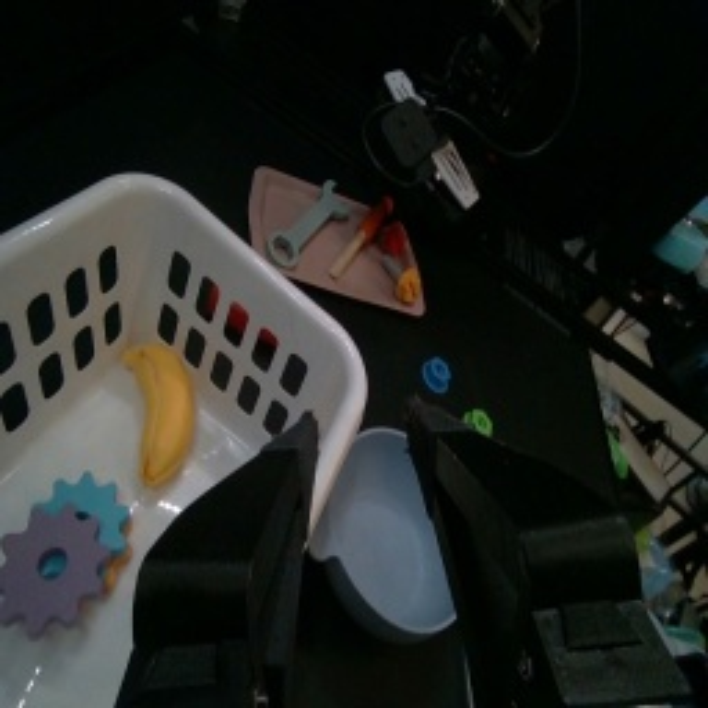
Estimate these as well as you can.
The gear toy @ <56, 543> and the banana @ <161, 416> differ in depth, and the closer of them is the gear toy.
From the lens, the spot at <48, 219> is about 20.6 cm away.
The depth of the spot at <501, 280> is 63.0 cm.
The spot at <405, 571> is at a depth of 32.9 cm.
The distance from the camera to the spot at <167, 432> comes out to 27.7 cm.
